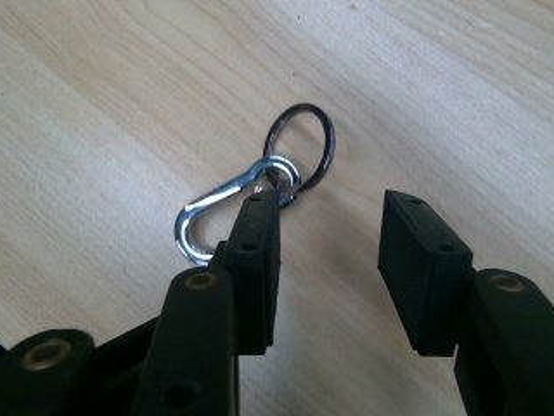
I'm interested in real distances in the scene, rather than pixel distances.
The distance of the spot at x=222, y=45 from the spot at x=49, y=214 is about 89mm.
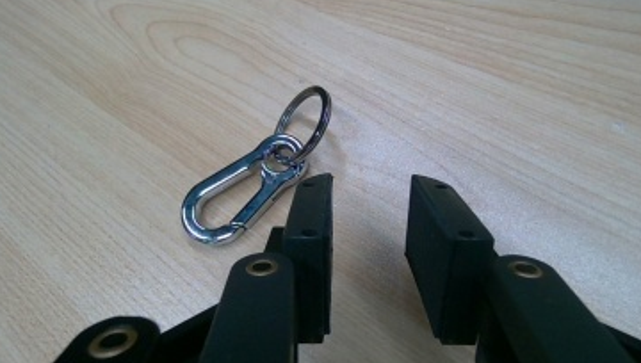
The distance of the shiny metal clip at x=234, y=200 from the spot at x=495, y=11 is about 127mm.
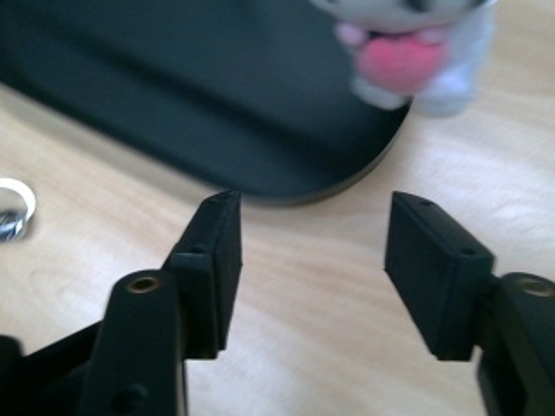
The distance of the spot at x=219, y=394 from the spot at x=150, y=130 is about 155mm.
